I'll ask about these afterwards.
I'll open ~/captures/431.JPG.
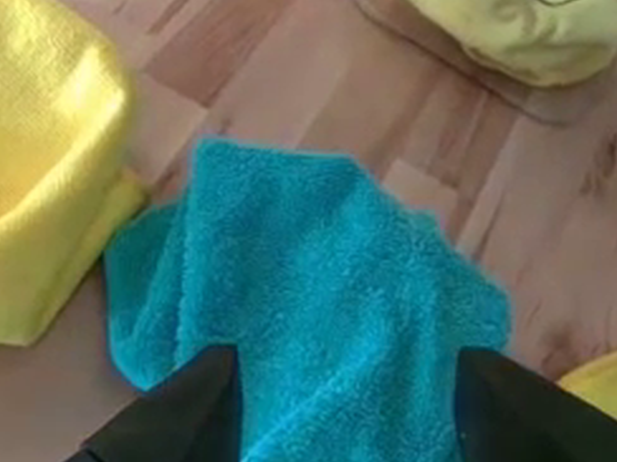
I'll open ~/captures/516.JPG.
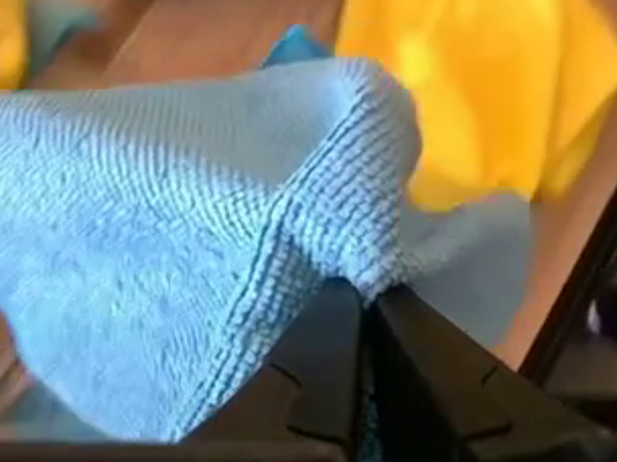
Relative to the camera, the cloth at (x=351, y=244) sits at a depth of 100 millimeters.
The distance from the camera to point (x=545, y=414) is 64 millimeters.
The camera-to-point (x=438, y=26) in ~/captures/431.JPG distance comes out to 449 millimeters.
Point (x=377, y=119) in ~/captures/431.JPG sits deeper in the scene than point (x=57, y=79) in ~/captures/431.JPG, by 90 millimeters.
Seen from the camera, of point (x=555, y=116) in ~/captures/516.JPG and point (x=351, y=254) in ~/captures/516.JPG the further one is point (x=555, y=116) in ~/captures/516.JPG.
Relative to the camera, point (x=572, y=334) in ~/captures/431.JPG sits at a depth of 378 millimeters.
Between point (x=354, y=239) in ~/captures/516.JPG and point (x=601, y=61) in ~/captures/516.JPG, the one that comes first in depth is point (x=354, y=239) in ~/captures/516.JPG.
